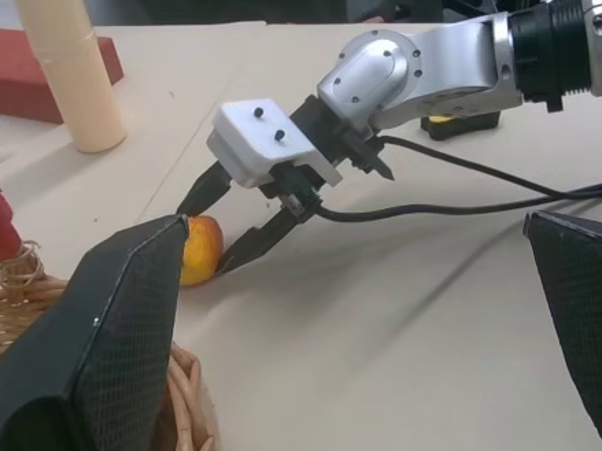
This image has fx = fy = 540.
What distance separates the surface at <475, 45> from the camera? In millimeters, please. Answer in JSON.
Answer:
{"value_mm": 302}
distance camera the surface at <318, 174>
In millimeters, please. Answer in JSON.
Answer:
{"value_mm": 327}
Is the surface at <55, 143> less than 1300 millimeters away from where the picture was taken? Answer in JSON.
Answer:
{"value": true}
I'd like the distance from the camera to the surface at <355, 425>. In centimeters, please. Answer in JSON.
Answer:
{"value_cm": 30.1}
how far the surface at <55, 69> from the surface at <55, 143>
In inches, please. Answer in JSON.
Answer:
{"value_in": 4.1}
